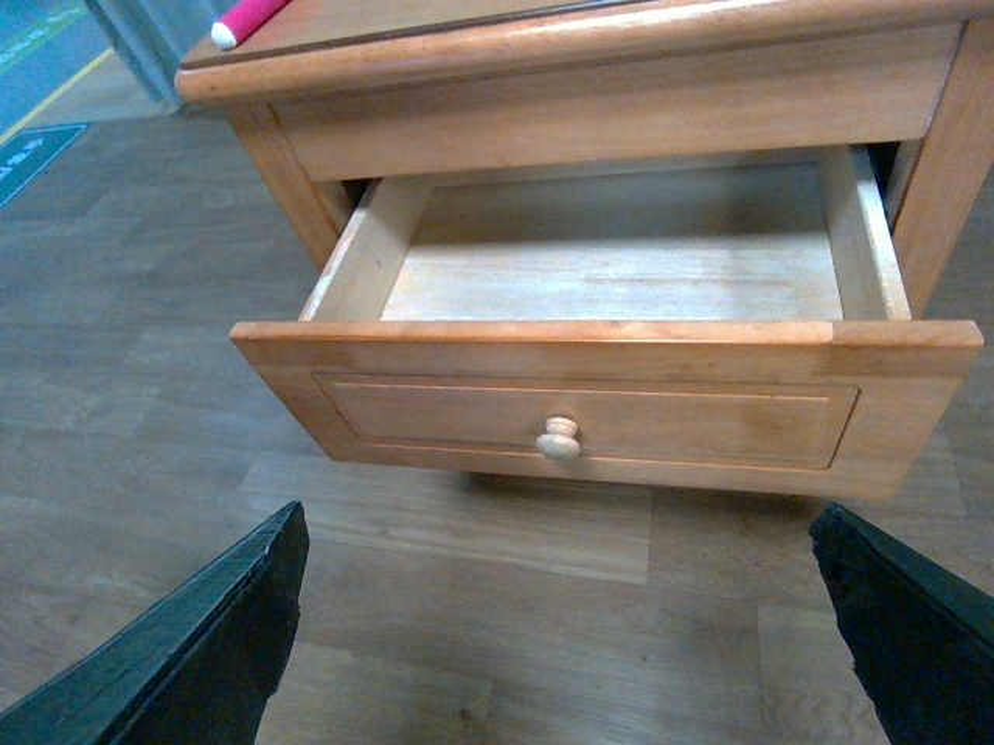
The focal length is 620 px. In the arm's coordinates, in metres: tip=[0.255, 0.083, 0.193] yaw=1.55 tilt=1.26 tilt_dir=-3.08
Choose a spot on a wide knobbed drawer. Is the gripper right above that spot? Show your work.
Wide knobbed drawer: pixel (606, 421)
Spot straight below the gripper: below the picture
Error right in the picture ≈ 0.007 m
Error up in the picture ≈ 0.166 m
Picture right, in the arm's axes = (cos(yaw), sin(yaw)) = (cos(1.55), sin(1.55)) = (0.021, 1.000)
Picture up, in the arm's axes = (-sin(yaw), cos(yaw)) = (-1.000, 0.021)
Move = error right × picture right + error up × picture up = 0.007 × (0.021, 1.000) + 0.166 × (-1.000, 0.021) = (-0.166, 0.010) m
Target = tip + move = (0.255, 0.083) + (-0.166, 0.010) = (0.089, 0.093) m
Distance to move = √((-0.166)² + 0.010²) = 0.166 m
Lined up (within 0.02 m)? 0.166 ≥ 0.02, so no
